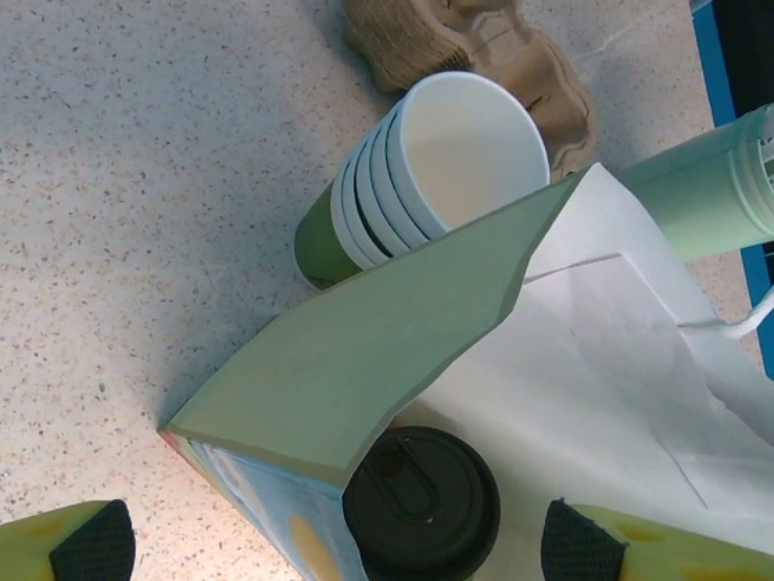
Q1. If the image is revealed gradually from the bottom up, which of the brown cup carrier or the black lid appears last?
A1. the brown cup carrier

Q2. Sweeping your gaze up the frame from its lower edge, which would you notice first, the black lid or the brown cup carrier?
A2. the black lid

